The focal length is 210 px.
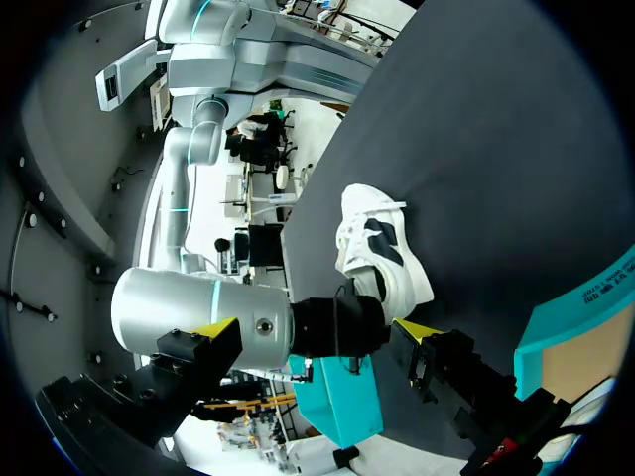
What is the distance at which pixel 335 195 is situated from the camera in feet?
2.188

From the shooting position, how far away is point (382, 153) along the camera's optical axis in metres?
0.451

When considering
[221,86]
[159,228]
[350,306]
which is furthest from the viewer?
[159,228]

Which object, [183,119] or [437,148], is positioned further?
[183,119]

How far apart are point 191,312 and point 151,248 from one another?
146.35 inches

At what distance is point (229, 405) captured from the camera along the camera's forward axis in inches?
68.18

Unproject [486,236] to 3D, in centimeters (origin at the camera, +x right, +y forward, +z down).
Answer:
(26.1, 24.1, -1.0)

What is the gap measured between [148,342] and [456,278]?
1.413 ft

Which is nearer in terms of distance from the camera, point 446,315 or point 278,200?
point 446,315

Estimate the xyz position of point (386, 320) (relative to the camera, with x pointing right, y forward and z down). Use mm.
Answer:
(105, 283, 115)

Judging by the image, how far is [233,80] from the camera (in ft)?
1.619

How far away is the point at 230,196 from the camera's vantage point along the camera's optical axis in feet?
12.272

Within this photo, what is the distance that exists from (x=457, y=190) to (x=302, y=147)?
322.3 cm

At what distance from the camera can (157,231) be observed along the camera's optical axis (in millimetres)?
2892

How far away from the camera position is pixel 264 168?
13.317ft

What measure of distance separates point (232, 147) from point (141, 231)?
202.1 centimetres

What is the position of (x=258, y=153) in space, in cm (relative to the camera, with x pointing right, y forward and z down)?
(-93.7, 312.3, -147.5)

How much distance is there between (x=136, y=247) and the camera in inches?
91.01

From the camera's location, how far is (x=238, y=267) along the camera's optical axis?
10.423 ft

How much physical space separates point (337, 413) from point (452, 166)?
594 millimetres

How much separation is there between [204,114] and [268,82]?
0.272 meters

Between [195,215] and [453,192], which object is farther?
[195,215]

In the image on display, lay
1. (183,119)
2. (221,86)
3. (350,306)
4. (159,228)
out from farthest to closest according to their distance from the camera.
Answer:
1. (159,228)
2. (183,119)
3. (221,86)
4. (350,306)
